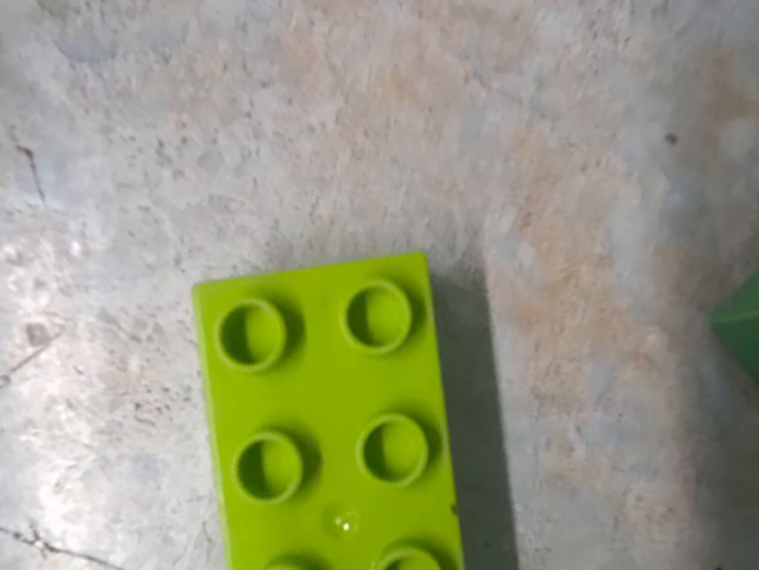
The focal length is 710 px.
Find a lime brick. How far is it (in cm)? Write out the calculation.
Location: (317, 342)
Edges: (226, 534), (455, 506)
Apparent size = √((455 - 226)² + (534 - 506)²) = 231 px
Actual size ≈ 3.1 cm
Depth = focal length · actual size / apparent size = 710 · 3.1 / 231 = 9.5 cm
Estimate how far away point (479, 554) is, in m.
0.11
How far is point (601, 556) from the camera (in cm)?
11.4
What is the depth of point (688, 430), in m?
0.11
